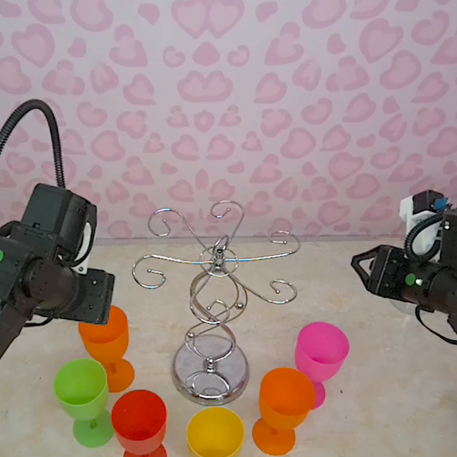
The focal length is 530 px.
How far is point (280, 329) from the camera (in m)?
1.079
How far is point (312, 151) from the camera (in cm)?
108.4
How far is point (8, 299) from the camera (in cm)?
45.7
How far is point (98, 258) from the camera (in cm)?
120.7
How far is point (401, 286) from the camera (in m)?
0.677
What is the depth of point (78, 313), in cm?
64.5
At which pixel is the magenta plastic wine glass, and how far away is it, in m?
(321, 349), 0.897 m
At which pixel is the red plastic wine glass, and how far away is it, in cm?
(143, 419), 79.5 cm
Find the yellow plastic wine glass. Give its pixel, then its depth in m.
(215, 435), 0.814 m
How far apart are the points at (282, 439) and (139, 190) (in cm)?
59.5
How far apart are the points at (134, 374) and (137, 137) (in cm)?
47.0
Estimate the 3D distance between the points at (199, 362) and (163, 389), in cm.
8.5
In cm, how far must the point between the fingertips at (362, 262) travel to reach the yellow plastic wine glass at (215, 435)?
34.4
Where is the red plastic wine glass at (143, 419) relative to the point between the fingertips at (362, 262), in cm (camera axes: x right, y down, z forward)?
-32.7, 23.6, 1.0
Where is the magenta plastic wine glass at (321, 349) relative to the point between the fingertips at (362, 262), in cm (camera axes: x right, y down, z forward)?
-3.0, 14.4, 11.3
